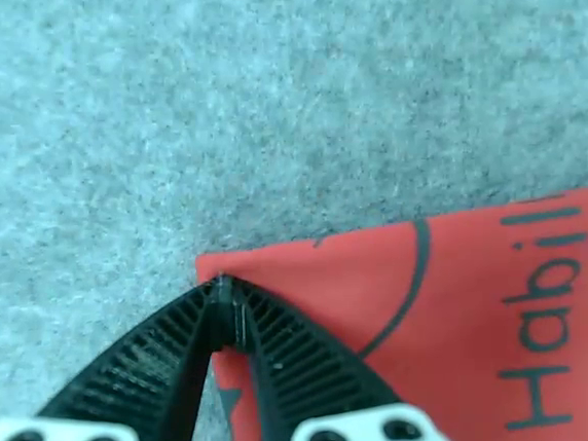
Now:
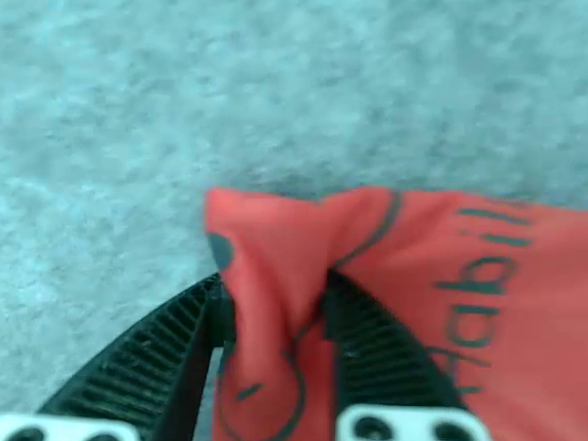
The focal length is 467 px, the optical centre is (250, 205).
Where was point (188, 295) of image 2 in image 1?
on the gripper
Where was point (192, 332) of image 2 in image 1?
on the gripper
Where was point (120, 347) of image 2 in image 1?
on the gripper
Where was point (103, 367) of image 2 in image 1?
on the gripper
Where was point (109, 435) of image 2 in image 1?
on the gripper
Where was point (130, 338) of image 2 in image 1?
on the gripper
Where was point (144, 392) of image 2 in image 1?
on the gripper
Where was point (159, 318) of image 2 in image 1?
on the gripper
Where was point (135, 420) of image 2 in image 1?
on the gripper
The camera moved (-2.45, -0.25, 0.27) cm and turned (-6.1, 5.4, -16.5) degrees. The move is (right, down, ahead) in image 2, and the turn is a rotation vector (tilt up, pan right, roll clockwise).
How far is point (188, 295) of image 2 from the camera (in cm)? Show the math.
Match in image 1: it moves with the camera, so can't triangulate
Depth by eye ≈ 11.3 cm
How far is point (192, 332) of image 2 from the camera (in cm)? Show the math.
Match in image 1: it moves with the camera, so can't triangulate
Depth by eye ≈ 10.3 cm
